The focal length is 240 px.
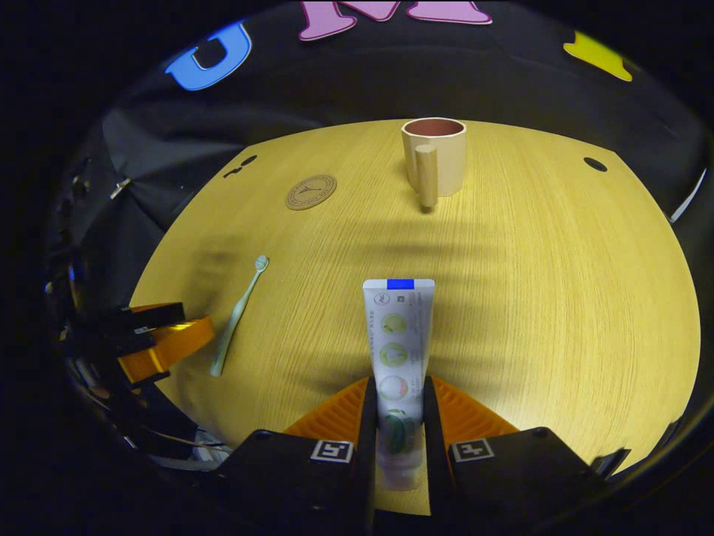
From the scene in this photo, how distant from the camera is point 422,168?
0.217 meters

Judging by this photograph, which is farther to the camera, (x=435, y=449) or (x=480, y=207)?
(x=480, y=207)

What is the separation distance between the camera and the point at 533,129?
357mm

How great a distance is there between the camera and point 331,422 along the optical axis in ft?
0.287

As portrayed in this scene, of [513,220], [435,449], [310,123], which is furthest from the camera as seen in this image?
[310,123]

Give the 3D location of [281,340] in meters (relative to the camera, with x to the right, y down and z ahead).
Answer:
(-0.085, 0.088, 0.242)

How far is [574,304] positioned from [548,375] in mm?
89

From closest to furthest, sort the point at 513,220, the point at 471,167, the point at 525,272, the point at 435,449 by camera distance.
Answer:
the point at 435,449
the point at 525,272
the point at 513,220
the point at 471,167

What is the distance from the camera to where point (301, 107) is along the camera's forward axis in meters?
0.495

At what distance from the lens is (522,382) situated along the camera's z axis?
0.147 meters

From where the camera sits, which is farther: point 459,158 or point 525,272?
point 459,158

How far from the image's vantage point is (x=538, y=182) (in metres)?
0.261

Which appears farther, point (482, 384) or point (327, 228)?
point (327, 228)

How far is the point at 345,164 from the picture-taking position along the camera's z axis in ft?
1.327

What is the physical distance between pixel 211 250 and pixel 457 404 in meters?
0.443

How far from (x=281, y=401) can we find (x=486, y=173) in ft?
1.417

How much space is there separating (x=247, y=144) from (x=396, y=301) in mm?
869

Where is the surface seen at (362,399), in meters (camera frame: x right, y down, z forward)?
(0.000, 0.079, 0.109)

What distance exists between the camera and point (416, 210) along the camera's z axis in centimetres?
28.9

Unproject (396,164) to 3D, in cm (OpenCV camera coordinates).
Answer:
(6.0, -19.5, 36.0)

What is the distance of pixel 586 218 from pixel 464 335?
0.851 ft

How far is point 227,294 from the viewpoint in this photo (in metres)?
0.305

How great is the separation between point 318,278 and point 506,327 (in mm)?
207
